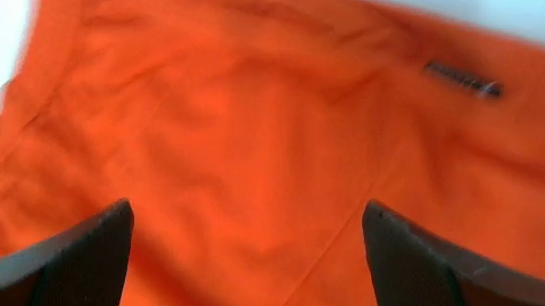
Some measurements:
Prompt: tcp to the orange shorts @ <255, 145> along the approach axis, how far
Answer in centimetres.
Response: 11.0 centimetres

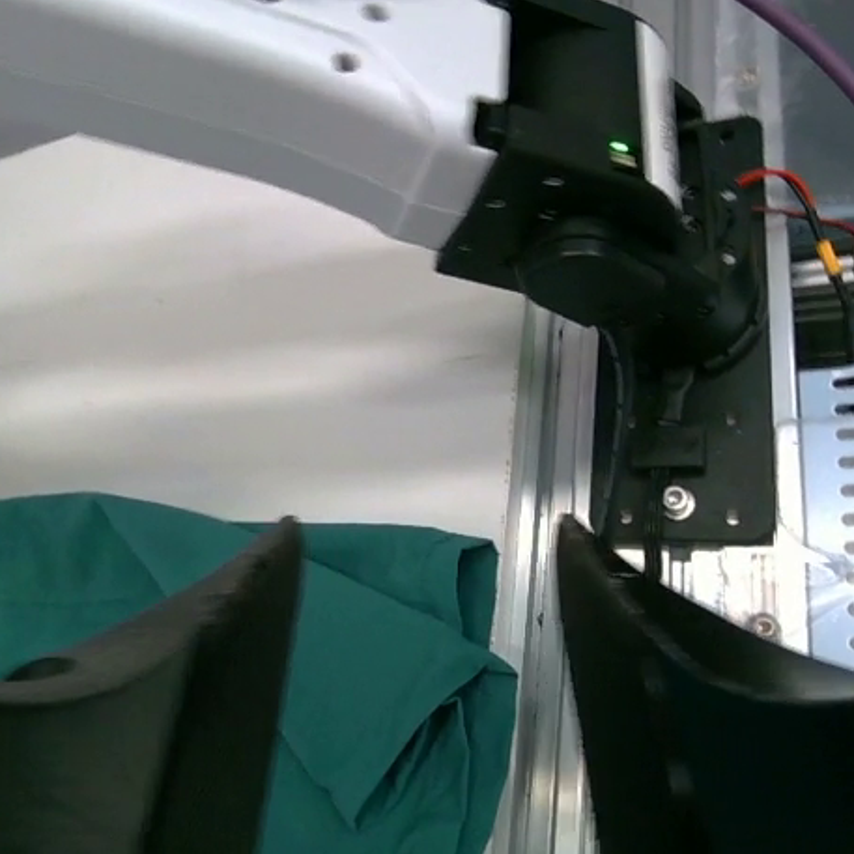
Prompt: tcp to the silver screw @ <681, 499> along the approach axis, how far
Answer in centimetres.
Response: 7.8 centimetres

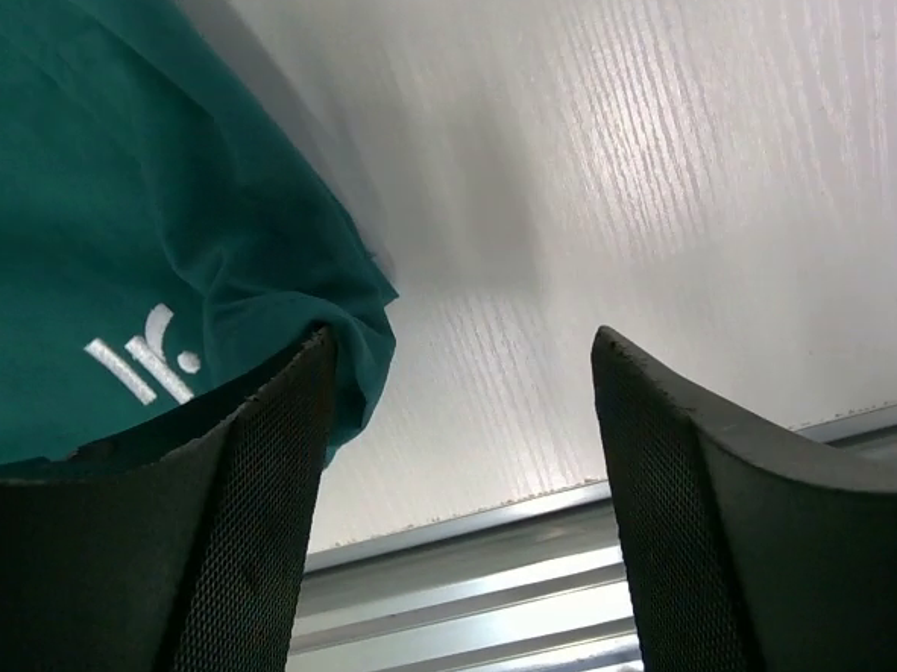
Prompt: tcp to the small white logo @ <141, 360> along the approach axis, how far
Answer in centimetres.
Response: 2.7 centimetres

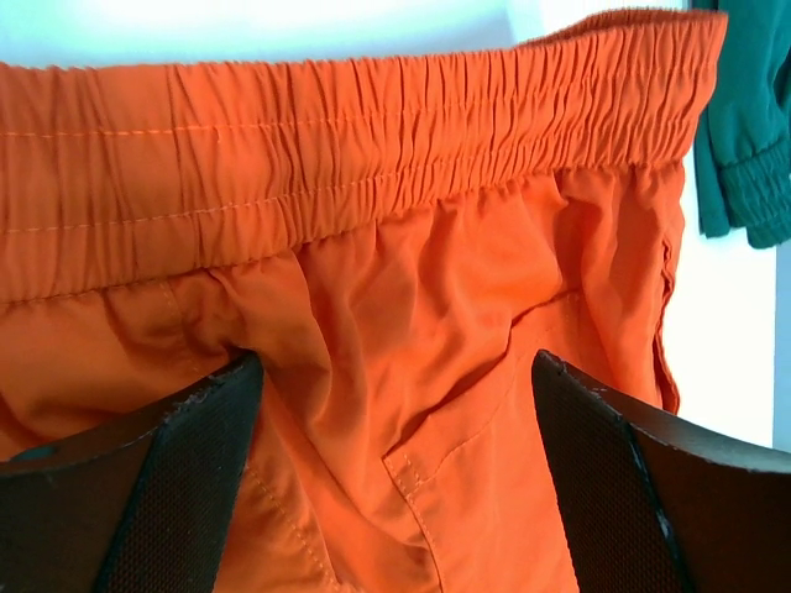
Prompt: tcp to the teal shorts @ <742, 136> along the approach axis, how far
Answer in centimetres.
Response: 22.8 centimetres

